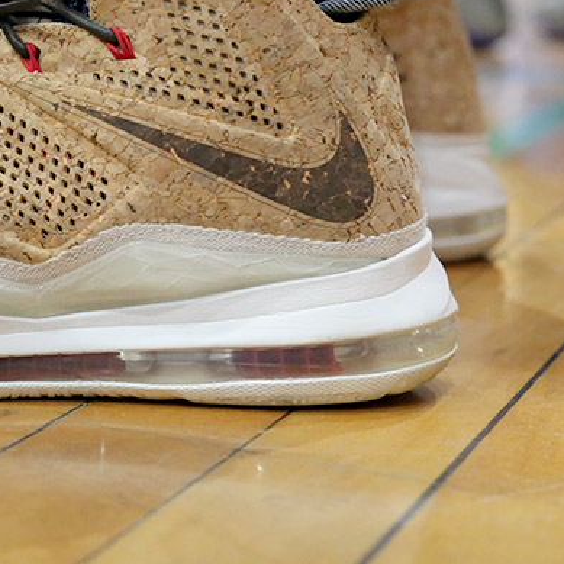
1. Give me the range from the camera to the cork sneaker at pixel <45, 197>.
62 centimeters from the camera.
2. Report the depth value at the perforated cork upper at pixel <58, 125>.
About 62 centimeters from the camera.
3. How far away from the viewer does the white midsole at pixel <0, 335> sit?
The depth is 63 centimeters.
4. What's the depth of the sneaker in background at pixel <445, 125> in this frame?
78 centimeters or so.
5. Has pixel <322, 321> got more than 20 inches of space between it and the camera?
Yes
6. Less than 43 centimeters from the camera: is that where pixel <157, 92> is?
No
